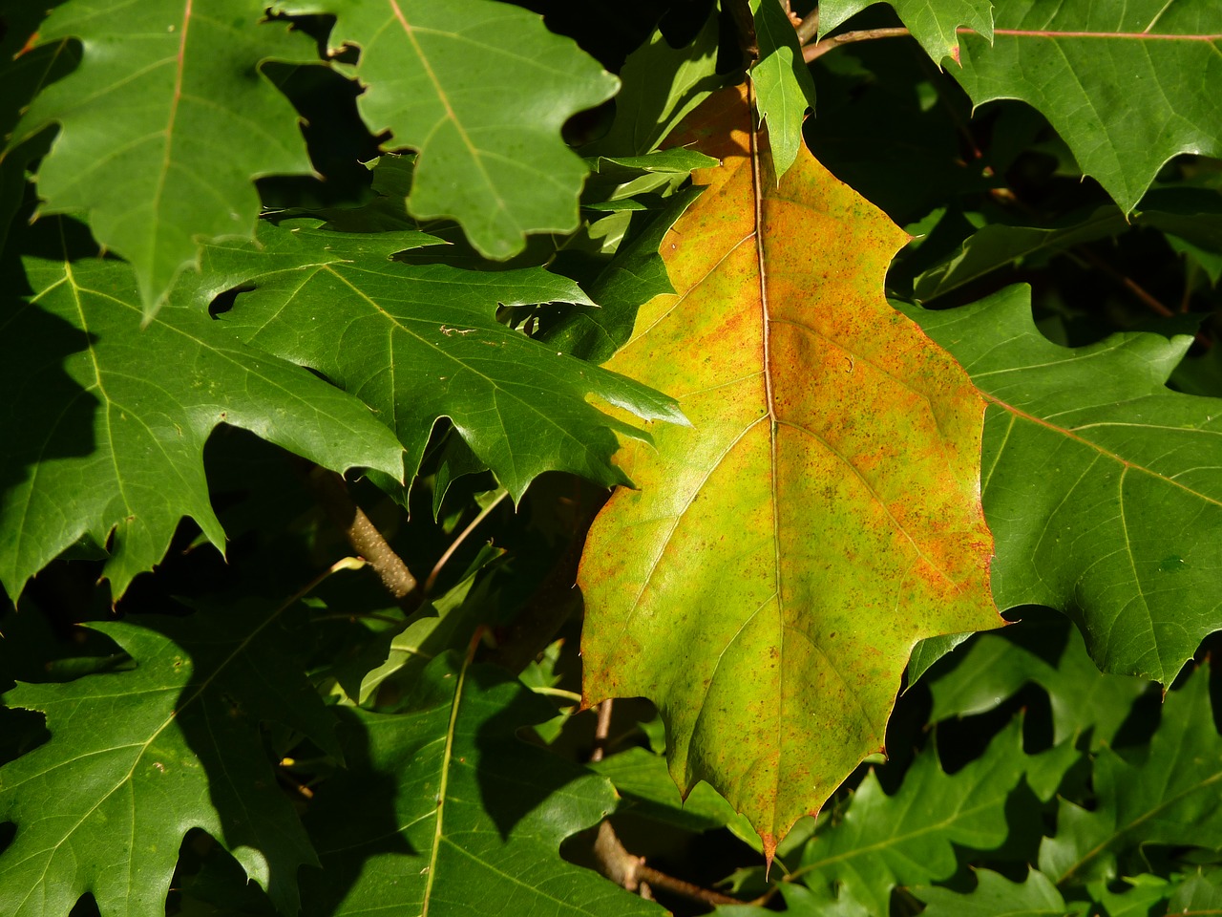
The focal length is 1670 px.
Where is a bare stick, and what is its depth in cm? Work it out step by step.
Pixel: (363, 533)
Edges: (313, 468), (410, 597)
Size in pixels = sqrt((410 - 313)**2 + (597 - 468)**2) = 161 px
True size ~ 3.8 cm
Distance = focal length * true size / size in pixels = 1670 * 3.8 / 161 = 39.4 cm
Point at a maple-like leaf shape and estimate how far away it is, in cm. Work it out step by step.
Pixel: (782, 493)
Edges: (740, 95), (770, 847)
Size in pixels = sqrt((770 - 740)**2 + (847 - 95)**2) = 753 px
True size ~ 15.5 cm
Distance = focal length * true size / size in pixels = 1670 * 15.5 / 753 = 34.4 cm
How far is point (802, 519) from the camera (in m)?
0.342
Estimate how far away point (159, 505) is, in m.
0.312
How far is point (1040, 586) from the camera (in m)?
0.363
